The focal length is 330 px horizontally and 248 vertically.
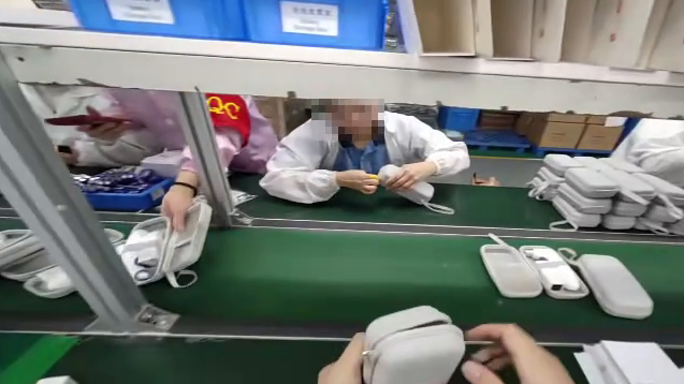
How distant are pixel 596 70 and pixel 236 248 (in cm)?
76.9

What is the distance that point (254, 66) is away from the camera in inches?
12.50

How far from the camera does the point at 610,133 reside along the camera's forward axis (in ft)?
10.32

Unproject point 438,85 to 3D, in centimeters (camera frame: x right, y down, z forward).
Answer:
(9.0, -13.0, 29.9)

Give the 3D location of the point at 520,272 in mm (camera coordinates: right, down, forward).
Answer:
(357, 213, 617)

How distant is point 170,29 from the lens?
13.05 inches

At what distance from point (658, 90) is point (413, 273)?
0.53 metres

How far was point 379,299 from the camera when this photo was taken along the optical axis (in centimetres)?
61.6

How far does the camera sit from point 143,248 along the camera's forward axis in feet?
2.23

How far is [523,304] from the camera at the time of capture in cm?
57.0

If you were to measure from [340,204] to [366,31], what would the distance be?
2.319 feet

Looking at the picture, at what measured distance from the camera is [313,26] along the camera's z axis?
31.7cm

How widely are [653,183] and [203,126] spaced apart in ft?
3.54

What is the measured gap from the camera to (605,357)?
0.42 metres

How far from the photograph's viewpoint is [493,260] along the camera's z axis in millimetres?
662

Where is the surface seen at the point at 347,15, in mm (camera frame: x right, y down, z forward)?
(7, -213, 310)
